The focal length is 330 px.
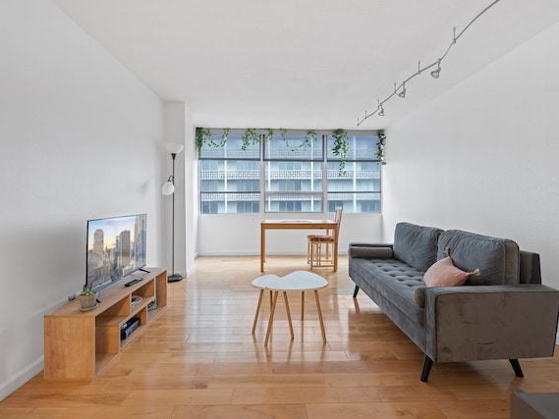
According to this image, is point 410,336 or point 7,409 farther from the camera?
point 410,336

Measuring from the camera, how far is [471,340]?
1.96 metres

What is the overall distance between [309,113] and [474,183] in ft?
8.69

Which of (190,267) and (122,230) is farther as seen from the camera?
(190,267)

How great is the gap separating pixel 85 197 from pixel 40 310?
922 mm

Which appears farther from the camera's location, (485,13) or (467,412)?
(485,13)

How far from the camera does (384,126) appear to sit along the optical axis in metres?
6.36

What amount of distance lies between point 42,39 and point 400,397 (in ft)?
10.5

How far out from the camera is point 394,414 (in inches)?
68.8

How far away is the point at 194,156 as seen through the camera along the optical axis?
248 inches

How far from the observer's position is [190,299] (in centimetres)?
375

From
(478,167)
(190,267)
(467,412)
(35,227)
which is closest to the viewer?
(467,412)

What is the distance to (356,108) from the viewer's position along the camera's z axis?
4.97 m

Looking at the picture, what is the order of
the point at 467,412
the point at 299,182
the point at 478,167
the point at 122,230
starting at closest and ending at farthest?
the point at 467,412, the point at 122,230, the point at 478,167, the point at 299,182

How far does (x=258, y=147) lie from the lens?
675cm

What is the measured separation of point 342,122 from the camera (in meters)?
5.88

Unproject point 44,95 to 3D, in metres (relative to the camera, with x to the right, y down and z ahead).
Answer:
(-1.58, -0.77, 2.23)

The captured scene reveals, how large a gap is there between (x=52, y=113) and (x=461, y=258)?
3.19m

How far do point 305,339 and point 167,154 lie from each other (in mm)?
3259

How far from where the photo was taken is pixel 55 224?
2348mm

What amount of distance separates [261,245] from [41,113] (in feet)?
11.5

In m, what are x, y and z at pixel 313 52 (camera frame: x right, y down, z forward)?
(0.32, -1.46, 3.06)

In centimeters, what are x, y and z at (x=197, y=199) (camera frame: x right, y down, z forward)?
(-164, -20, 662)
